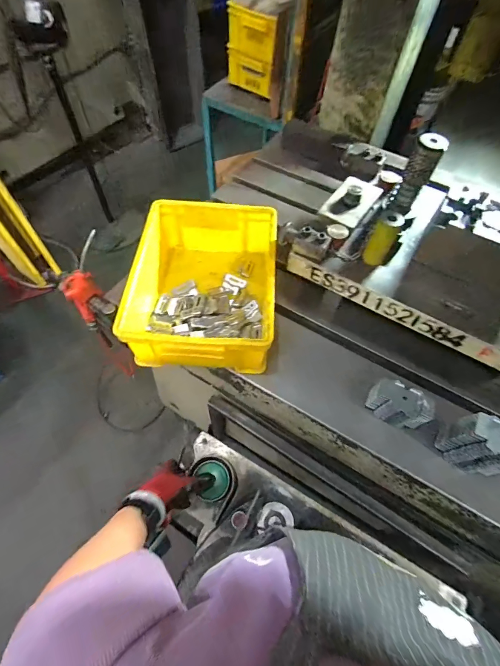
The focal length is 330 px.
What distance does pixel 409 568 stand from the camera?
59.6 cm

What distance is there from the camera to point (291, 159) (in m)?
1.039

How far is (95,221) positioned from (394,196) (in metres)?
2.401

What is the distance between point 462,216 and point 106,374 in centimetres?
168.3

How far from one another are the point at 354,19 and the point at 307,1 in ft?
0.921

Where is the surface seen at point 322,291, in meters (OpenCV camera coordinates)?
(0.157, -0.089, 0.721)

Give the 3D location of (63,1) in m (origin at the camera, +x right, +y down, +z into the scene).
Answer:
(-1.085, -1.929, 1.930)

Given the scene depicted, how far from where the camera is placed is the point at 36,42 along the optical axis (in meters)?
1.369

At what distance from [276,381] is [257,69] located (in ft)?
4.382

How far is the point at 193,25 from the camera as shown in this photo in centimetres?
217.9

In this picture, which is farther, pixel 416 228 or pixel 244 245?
pixel 244 245

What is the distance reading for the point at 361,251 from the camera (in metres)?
0.625

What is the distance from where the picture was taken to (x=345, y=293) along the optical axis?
0.640 metres

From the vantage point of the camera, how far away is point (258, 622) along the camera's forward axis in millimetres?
193

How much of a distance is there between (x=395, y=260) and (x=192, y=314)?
16.26 inches

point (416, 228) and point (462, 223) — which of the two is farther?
point (416, 228)

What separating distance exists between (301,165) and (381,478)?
90.2cm

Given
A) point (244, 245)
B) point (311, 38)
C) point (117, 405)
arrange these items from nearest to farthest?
point (244, 245), point (311, 38), point (117, 405)

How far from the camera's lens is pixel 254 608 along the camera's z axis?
0.200 metres

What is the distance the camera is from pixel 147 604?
0.728 ft

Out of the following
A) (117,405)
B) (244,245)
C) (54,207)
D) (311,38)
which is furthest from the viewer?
(54,207)

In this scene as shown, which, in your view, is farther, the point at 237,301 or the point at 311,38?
the point at 311,38

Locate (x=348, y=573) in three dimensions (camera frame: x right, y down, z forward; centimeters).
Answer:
(8.3, 20.2, 27.9)
